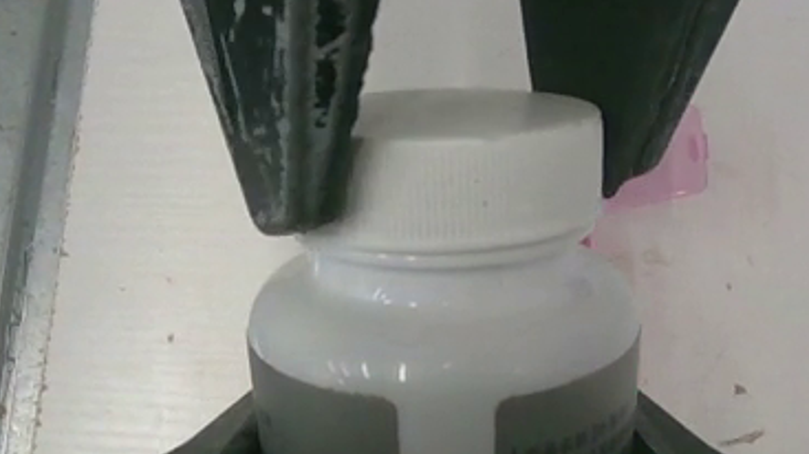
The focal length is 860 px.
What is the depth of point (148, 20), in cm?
30.4
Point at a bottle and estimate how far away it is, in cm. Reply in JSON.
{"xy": [444, 349], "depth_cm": 9.2}
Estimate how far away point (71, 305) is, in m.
0.284
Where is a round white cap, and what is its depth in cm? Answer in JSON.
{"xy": [459, 168], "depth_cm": 8.9}
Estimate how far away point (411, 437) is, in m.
0.093
